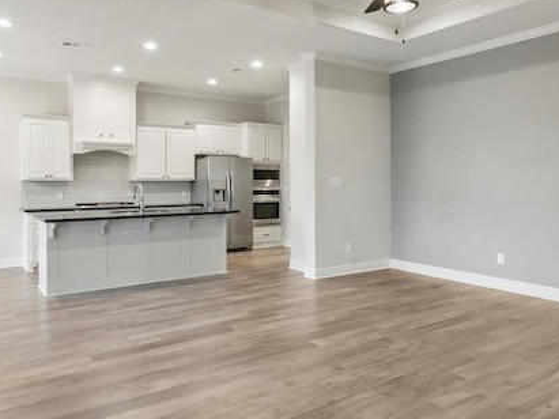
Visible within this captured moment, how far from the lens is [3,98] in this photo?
6.57m

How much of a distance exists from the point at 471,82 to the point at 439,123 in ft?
2.09

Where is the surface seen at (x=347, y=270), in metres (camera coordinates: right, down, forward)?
(0.93, 0.82, 6.16)

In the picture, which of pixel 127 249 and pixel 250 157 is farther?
pixel 250 157

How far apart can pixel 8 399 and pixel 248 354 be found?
152cm

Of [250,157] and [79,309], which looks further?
[250,157]

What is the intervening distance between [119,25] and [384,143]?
3.91 meters

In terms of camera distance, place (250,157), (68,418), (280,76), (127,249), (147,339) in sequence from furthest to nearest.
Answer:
(250,157)
(280,76)
(127,249)
(147,339)
(68,418)

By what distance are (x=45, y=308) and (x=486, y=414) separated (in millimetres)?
3994

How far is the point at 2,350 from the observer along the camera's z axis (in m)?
3.36

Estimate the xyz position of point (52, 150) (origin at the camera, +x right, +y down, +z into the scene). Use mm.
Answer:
(-3461, -906, 6648)

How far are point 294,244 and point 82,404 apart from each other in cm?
421

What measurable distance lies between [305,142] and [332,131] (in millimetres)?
394

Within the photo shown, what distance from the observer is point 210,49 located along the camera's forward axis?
5.56m

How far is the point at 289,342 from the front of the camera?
356 centimetres

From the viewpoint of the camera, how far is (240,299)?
4.81 metres

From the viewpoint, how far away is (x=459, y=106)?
571cm

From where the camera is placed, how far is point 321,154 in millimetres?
5871

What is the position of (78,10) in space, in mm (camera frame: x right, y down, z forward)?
(-1965, -1946, 4196)

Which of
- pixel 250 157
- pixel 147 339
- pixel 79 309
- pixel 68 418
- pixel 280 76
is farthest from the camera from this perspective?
pixel 250 157

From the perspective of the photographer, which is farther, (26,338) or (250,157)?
(250,157)

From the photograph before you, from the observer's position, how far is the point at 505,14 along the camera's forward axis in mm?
4420

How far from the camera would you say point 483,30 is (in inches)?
193
